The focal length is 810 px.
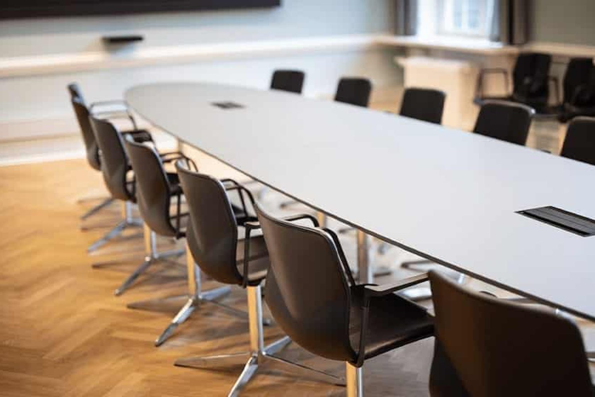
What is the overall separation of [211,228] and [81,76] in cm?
599

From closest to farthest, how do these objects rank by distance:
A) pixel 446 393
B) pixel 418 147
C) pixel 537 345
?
1. pixel 537 345
2. pixel 446 393
3. pixel 418 147

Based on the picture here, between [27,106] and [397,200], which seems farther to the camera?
[27,106]

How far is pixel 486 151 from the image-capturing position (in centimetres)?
381

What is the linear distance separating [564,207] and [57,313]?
2662 millimetres

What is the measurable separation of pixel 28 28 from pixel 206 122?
4202 millimetres

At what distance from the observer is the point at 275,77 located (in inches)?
278

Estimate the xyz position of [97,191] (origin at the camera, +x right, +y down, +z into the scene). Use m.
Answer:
(-1.64, -0.06, 6.68)

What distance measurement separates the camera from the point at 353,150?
4012 mm

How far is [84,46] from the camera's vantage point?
8.61 m

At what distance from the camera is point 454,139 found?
4.15 m

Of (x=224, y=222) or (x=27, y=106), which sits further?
(x=27, y=106)

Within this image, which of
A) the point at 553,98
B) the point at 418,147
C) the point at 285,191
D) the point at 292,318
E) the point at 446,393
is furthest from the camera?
the point at 553,98

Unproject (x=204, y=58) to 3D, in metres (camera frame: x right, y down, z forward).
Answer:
(-1.04, -1.55, 9.06)

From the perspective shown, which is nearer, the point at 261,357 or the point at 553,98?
the point at 261,357

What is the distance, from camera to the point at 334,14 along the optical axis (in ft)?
31.4

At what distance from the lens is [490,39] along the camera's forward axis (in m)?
8.12

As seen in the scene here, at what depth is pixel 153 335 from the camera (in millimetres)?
3916

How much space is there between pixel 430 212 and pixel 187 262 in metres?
2.19

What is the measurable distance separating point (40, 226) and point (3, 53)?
319cm

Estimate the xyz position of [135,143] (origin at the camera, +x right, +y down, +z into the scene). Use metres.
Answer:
(-0.74, -0.25, 3.71)

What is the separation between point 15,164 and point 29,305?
156 inches

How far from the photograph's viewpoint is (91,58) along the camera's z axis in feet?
28.2
